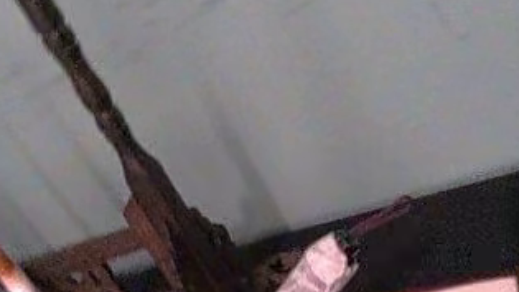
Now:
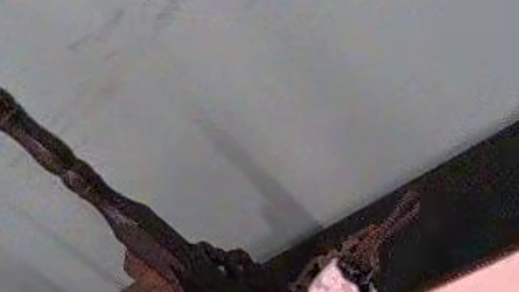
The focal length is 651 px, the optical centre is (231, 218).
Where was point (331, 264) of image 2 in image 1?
[327, 237]
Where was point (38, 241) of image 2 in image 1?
[27, 174]
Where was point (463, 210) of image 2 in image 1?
[420, 243]
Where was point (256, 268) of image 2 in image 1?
[230, 246]
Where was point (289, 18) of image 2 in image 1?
[317, 37]
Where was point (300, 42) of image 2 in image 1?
[321, 59]
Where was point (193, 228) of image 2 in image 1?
hidden
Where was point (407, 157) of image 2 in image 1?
[383, 186]
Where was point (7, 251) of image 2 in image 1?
out of view
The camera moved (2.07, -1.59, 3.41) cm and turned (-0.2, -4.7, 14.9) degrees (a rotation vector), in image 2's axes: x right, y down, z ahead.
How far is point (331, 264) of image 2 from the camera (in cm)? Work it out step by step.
Same point in image 1: (327, 237)
Lens distortion: small
With the camera's turn undone = (327, 237) rotated by (0.2, 4.7, -14.9) degrees = (383, 202)
Shift in y = 202 - 264 = -62 px
Pixels from centre = 202 - 218 = -16 px
Depth = (focal length * move down - pixels from centre * move ahead) / shift = (651 * (-1.59) - (-16) * 3.41) / (-62) = (-1035.09 - (-54.56)) / (-62) = -980.53 / (-62) = 15.8 cm
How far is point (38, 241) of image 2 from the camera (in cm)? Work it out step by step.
Same point in image 1: (27, 174)
Lens distortion: small
With the camera's turn undone = (27, 174) rotated by (0.2, 4.7, -14.9) degrees = (79, 219)
Shift in x = 79 - 38 = 41 px
Pixels from centre = 79 - 231 = -152 px
Depth = (focal length * move right - pixels from centre * move ahead) / shift = (651 * 2.07 - (-152) * 3.41) / 41 = (1347.57 - (-518.32)) / 41 = 1865.89 / 41 = 45.5 cm
